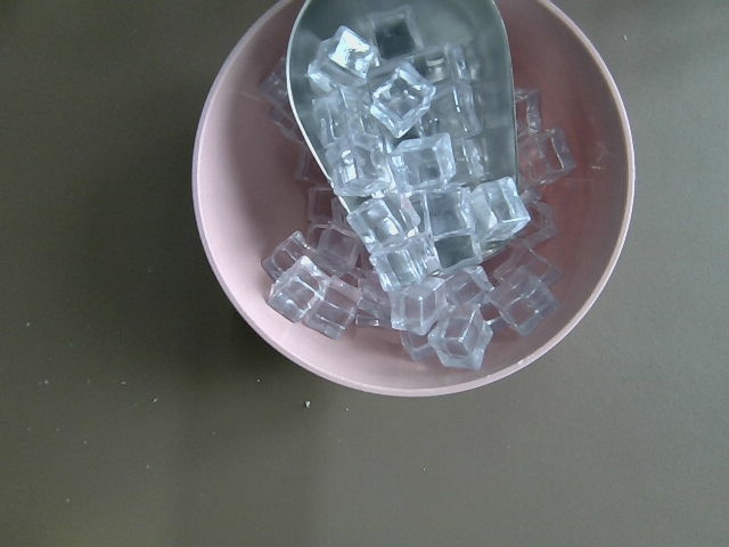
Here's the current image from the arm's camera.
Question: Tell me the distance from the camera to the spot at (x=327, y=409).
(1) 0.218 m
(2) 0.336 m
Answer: 2

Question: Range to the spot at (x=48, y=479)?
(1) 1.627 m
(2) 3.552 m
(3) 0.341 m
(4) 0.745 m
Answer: 3

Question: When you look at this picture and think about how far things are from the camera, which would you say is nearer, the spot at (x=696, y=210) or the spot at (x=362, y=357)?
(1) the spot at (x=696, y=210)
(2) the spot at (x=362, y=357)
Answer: 2

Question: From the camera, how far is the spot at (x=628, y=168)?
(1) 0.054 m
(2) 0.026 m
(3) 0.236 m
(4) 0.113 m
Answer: 3

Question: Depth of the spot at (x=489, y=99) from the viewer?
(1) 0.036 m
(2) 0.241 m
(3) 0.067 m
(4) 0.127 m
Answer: 2

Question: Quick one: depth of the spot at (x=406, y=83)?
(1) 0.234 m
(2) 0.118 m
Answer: 1

